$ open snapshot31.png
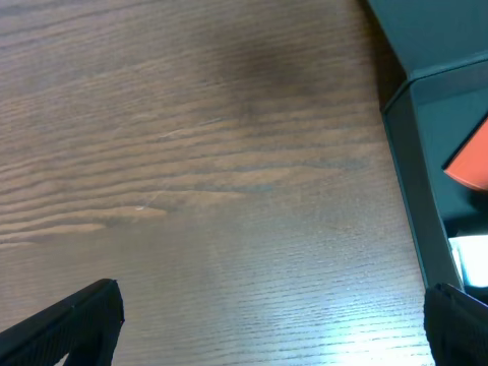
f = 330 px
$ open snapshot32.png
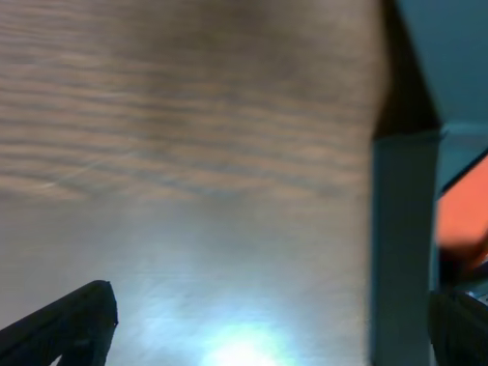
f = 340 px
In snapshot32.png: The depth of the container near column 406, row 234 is 204 mm.
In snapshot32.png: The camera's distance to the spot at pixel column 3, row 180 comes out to 224 mm.
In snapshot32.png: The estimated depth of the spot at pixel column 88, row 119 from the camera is 228 mm.
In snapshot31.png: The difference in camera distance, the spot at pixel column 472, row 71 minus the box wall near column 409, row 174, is -32 mm.
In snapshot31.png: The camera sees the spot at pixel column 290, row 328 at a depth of 277 mm.
